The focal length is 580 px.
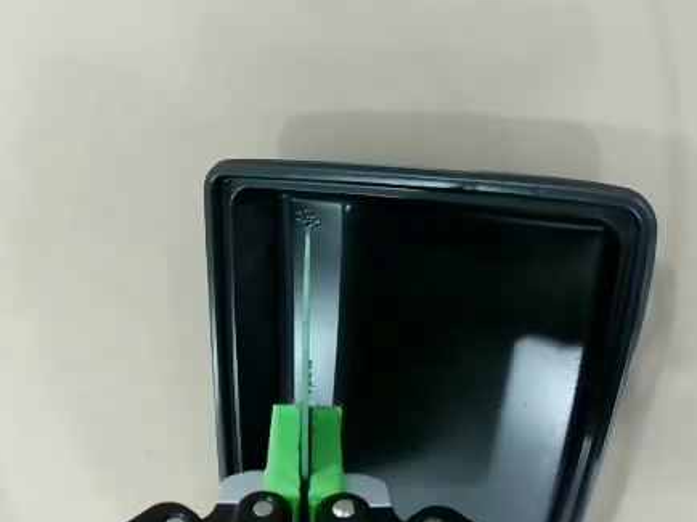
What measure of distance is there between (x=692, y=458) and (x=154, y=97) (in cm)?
25.2

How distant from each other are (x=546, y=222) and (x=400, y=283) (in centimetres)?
5.4

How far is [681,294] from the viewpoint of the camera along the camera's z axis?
0.155 metres

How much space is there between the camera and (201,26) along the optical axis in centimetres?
21.6

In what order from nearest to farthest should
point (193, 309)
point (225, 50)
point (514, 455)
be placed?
point (514, 455) < point (225, 50) < point (193, 309)

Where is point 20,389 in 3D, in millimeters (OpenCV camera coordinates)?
(-227, 88, 346)

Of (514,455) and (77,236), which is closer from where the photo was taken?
(514,455)

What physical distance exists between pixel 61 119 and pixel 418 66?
193 mm

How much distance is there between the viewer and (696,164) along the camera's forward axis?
0.478ft

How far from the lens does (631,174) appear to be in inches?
6.13

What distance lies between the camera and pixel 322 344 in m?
0.215

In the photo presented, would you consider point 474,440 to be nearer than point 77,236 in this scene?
Yes

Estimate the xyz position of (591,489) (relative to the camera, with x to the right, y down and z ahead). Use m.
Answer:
(0.071, 0.064, 0.147)

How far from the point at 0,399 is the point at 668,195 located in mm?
430

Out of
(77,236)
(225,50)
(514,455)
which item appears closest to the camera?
(514,455)

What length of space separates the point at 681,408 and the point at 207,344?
191mm

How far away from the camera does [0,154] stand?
30.2cm

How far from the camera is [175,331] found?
25.5 centimetres

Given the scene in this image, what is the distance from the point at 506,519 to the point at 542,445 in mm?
34

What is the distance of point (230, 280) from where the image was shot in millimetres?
196

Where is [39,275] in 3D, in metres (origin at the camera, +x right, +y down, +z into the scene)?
(-0.181, 0.007, 0.303)

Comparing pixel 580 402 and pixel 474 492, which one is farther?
pixel 474 492

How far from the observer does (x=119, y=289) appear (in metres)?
0.269
